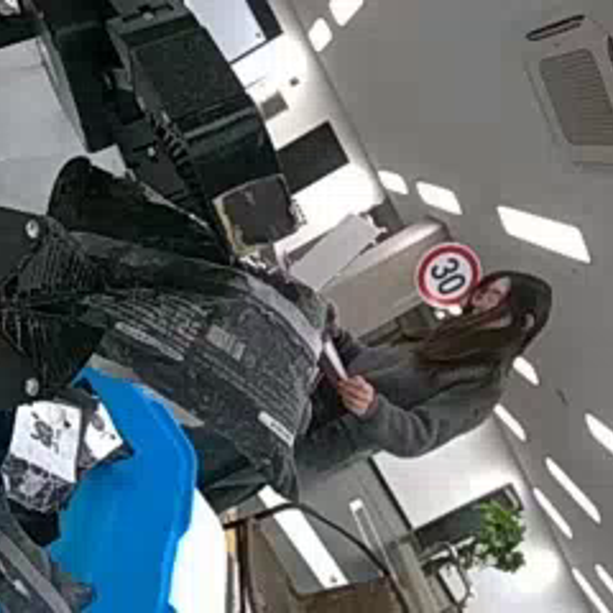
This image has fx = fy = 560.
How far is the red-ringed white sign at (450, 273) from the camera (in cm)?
376.7
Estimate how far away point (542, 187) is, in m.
3.971
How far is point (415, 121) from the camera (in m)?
5.497
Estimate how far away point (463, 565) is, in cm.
766.8
